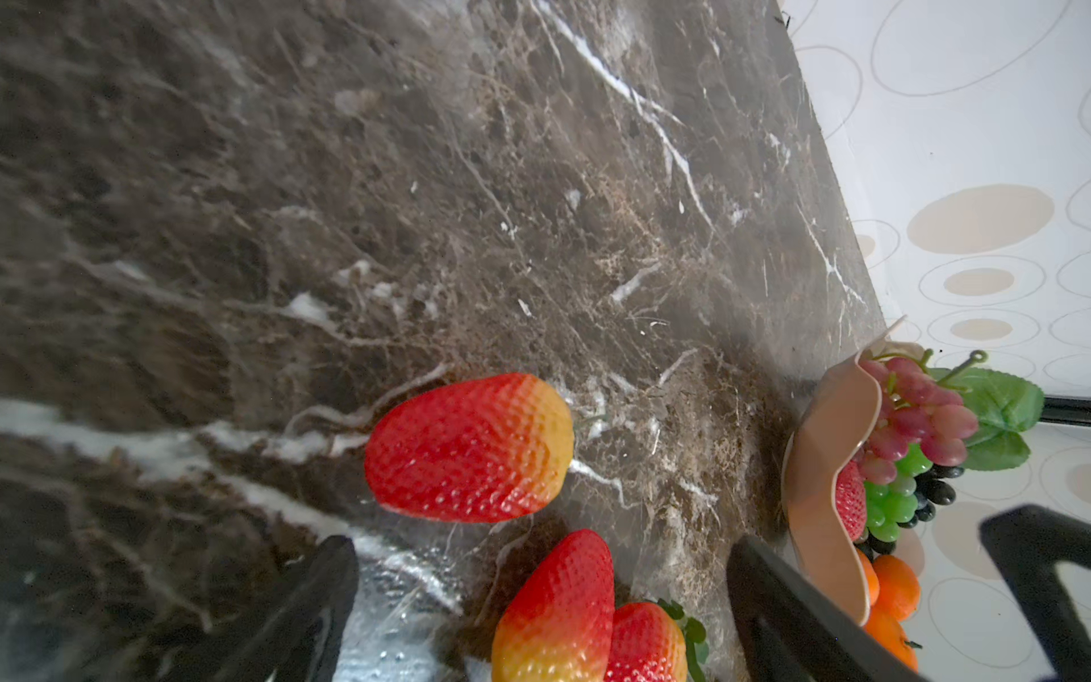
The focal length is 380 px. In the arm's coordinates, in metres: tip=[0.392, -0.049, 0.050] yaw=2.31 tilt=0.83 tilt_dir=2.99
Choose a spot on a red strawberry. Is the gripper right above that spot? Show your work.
Red strawberry: at (467, 456)
Spot straight below the gripper: (501, 537)
Offset right in the image ≈ -0.010 m
Offset up in the image ≈ 0.022 m
Image right, in the arm's axes = (cos(yaw), sin(yaw)) = (cos(2.31), sin(2.31)) = (-0.674, 0.739)
Image up, in the arm's axes = (-sin(yaw), cos(yaw)) = (-0.739, -0.674)
Move = offset right × image right + offset up × image up = -0.010 × (-0.674, 0.739) + 0.022 × (-0.739, -0.674) = (-0.010, -0.022) m
New position = tip + move = (0.392, -0.049) + (-0.010, -0.022) = (0.382, -0.071) m
Distance to move = √((-0.010)² + (-0.022)²) = 0.024 m
Lined up (within 0.02 m)? 0.024 ≥ 0.02, so no
